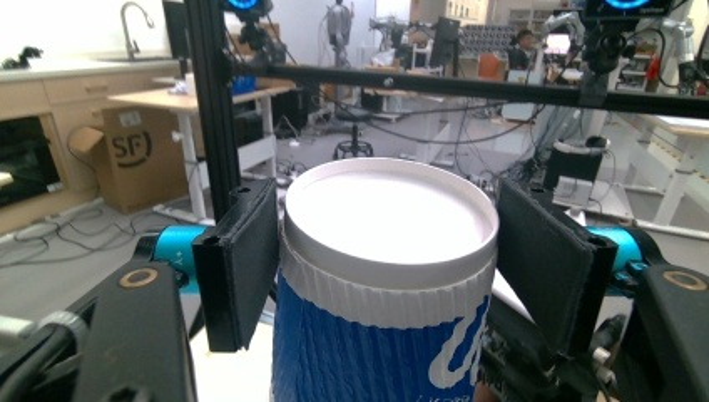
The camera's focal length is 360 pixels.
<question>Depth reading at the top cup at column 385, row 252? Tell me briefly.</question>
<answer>I'd say 0.08m.</answer>
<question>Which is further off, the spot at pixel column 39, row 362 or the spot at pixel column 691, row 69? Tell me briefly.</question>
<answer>The spot at pixel column 691, row 69 is more distant.</answer>
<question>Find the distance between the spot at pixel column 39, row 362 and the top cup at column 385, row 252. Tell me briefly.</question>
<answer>~0.06m</answer>
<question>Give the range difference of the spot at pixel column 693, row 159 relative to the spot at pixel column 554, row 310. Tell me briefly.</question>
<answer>Approximately 2.00m.</answer>
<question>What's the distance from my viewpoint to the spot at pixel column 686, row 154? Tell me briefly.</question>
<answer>It's 2.09m away.</answer>
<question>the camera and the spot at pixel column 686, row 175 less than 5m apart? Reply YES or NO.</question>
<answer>YES</answer>
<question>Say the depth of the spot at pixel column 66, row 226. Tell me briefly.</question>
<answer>Around 2.09m.</answer>
